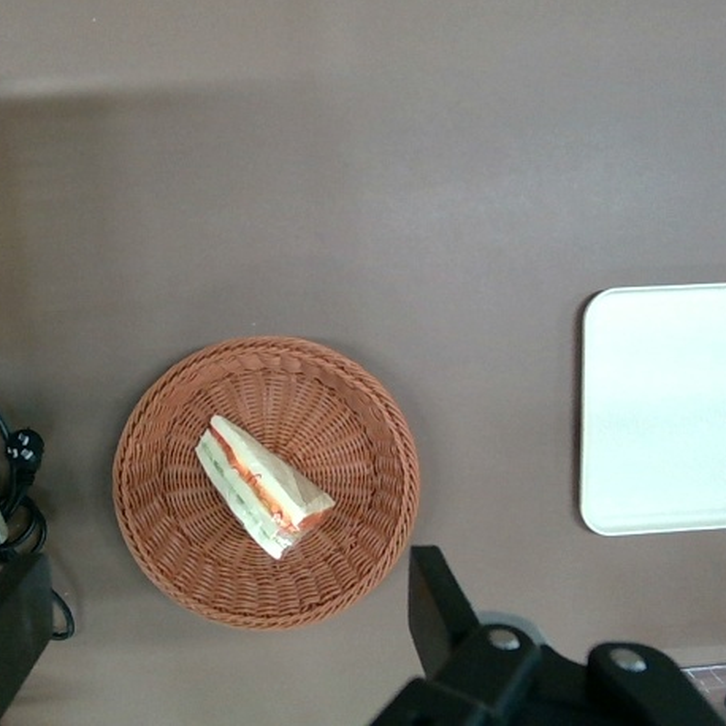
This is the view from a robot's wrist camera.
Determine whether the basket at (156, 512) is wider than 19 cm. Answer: yes
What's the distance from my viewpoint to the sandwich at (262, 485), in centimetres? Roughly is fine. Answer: roughly 54 cm
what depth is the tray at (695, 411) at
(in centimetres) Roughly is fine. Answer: roughly 65 cm
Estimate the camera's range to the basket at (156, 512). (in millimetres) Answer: roughly 616 mm
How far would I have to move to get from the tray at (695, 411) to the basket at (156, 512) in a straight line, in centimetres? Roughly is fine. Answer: roughly 57 cm
